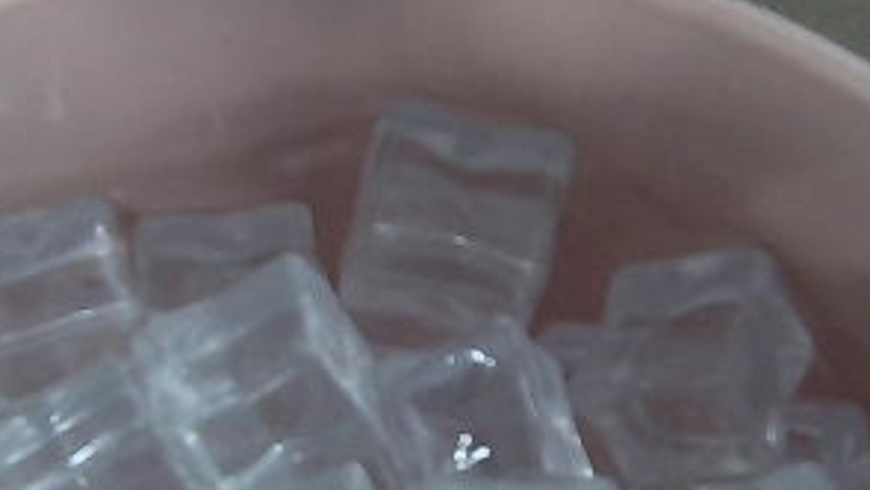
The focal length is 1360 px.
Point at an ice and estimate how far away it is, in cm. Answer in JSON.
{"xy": [461, 193], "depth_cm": 16.8}
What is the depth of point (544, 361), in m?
0.174
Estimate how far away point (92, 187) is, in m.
0.173
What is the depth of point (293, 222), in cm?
18.2
